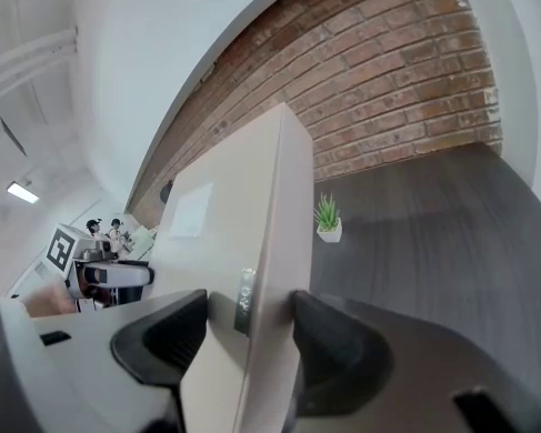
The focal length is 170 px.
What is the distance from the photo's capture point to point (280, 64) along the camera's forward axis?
1.542ft

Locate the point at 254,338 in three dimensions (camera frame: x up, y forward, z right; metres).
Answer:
(-0.064, 0.078, -0.007)

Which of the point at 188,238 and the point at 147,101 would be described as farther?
the point at 147,101

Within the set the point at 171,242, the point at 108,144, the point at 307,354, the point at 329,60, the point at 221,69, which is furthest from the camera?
the point at 108,144

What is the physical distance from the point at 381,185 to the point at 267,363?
1.870ft

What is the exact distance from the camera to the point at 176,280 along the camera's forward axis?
12.7 centimetres

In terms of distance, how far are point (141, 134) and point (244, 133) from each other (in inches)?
47.32

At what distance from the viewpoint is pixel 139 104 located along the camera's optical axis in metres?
0.677

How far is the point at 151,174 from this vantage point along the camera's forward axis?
4.749 ft

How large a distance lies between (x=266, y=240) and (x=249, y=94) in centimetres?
72.0

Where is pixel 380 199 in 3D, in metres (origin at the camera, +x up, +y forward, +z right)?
(0.047, 0.450, 0.321)

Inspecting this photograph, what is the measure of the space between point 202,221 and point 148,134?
44.37 inches

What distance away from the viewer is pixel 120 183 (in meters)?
1.793

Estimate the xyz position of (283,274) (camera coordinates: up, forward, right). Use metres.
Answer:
(-0.034, 0.096, 0.008)

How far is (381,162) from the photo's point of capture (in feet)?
1.849

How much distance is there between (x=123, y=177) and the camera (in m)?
1.550

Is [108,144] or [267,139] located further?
[108,144]

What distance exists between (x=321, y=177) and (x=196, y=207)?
2.216 ft

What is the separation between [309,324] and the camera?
76 mm

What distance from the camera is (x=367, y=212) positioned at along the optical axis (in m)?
0.444

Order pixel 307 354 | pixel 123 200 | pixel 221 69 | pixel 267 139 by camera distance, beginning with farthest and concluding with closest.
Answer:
pixel 123 200 > pixel 221 69 > pixel 267 139 > pixel 307 354

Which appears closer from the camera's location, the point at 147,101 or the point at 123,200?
the point at 147,101

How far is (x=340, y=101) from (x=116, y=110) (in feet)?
4.749
